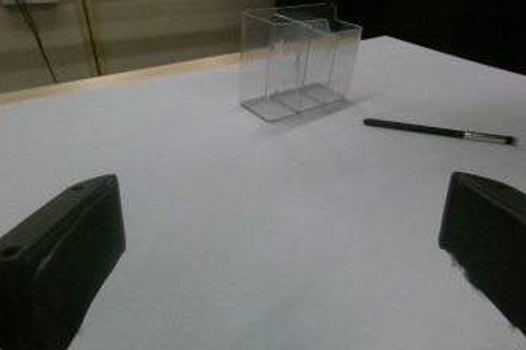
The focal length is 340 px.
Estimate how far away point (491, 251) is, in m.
0.075
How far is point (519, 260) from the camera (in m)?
0.068
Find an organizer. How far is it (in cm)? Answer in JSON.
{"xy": [300, 44], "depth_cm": 32.3}
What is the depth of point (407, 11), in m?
1.023
